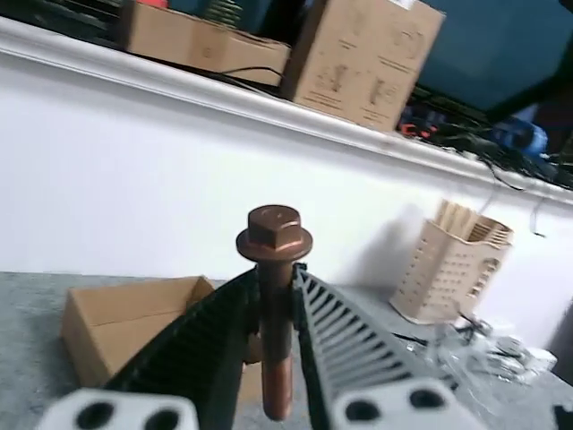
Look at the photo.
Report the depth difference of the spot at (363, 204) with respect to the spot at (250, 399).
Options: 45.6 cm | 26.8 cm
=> 26.8 cm
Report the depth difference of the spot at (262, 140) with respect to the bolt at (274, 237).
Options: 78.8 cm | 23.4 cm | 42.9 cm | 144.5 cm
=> 42.9 cm
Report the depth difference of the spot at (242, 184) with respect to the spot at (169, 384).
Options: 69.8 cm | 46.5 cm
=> 46.5 cm
